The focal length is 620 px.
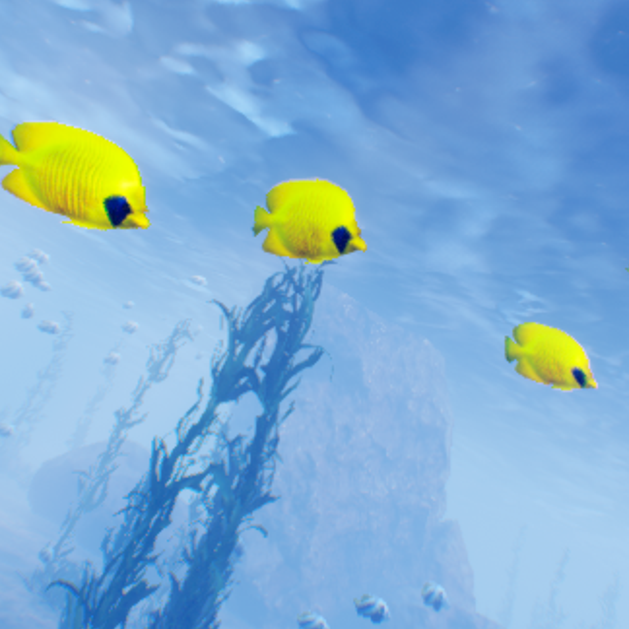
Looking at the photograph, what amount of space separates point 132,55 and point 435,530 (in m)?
21.5

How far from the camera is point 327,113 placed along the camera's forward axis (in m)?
15.2

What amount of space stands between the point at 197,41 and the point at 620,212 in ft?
35.6

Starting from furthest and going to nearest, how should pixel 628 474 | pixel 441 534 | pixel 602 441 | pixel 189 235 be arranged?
pixel 628 474 > pixel 602 441 > pixel 189 235 > pixel 441 534

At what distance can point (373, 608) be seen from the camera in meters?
11.6

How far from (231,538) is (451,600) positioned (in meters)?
15.8

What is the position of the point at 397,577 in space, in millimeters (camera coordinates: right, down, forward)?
(3366, 10239, 25115)

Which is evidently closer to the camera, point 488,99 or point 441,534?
point 488,99

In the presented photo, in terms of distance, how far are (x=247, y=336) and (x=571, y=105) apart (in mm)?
7627

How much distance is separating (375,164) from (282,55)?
3971 millimetres

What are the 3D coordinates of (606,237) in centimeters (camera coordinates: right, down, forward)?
(744, -197, 1506)

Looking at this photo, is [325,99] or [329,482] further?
[329,482]

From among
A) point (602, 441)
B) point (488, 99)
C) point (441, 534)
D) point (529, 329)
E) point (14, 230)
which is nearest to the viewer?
point (529, 329)

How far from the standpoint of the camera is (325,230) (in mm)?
3472

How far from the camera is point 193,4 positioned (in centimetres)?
1351

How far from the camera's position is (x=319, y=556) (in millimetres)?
23068

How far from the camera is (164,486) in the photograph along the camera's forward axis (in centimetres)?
952

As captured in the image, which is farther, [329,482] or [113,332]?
[113,332]

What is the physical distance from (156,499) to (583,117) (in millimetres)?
10194

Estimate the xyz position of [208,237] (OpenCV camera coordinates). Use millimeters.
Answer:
(-4557, -3491, 27757)

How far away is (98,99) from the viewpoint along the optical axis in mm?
19757

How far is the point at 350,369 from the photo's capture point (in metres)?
25.9

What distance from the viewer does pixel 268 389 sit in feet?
33.4
